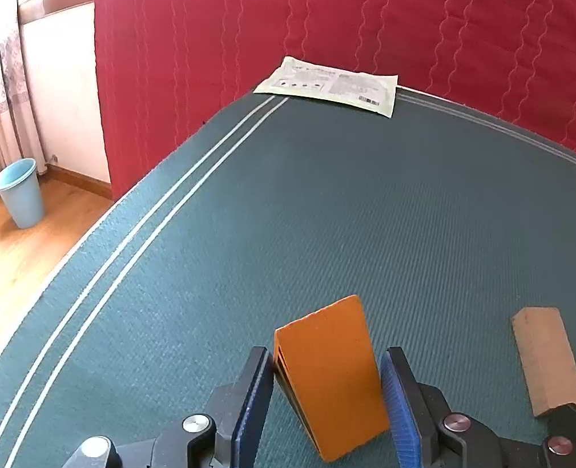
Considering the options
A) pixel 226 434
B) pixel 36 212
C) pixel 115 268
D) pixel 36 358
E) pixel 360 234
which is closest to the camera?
pixel 226 434

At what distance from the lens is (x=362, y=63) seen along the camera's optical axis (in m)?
0.42

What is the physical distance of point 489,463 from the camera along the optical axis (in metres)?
0.05

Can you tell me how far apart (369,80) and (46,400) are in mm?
422

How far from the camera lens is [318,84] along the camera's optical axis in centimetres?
36.4

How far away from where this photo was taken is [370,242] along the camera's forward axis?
0.671ft

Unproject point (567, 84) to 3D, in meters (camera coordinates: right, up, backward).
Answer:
(0.342, 0.202, -0.310)

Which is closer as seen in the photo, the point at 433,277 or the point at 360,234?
the point at 433,277

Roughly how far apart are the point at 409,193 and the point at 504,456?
20.4 centimetres

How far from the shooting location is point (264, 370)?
4.02 inches

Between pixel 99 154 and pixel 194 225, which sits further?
pixel 99 154

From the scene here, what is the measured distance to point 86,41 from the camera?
3.197 feet

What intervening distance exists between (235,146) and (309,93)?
4.89 inches

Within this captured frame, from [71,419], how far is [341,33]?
474mm

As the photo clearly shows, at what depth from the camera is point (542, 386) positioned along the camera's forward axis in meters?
0.12

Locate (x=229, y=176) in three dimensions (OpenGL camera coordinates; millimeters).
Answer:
(-42, 41, -247)

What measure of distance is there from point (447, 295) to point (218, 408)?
14.4 centimetres

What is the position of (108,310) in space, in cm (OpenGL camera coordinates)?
(-9.5, -3.7, -16.4)

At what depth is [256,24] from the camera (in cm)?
43.7

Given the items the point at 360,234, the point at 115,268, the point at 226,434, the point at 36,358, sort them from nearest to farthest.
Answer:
the point at 226,434
the point at 36,358
the point at 115,268
the point at 360,234

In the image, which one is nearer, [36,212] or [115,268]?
[115,268]

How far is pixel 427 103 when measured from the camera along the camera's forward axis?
0.37m

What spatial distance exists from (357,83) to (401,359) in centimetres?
34.7
